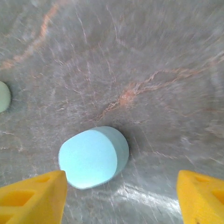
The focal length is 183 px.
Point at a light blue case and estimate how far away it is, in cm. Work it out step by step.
Location: (93, 156)
Edge pixels: (83, 131), (105, 182)
Apparent size = √((105 − 83)² + (182 − 131)²) = 56 px
Real size ≈ 4.0 cm
Depth = focal length × real size ÷ apparent size = 183 × 4.0 ÷ 56 = 13.1 cm
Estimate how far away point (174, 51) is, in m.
0.120
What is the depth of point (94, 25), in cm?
14.9
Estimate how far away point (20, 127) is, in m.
0.214
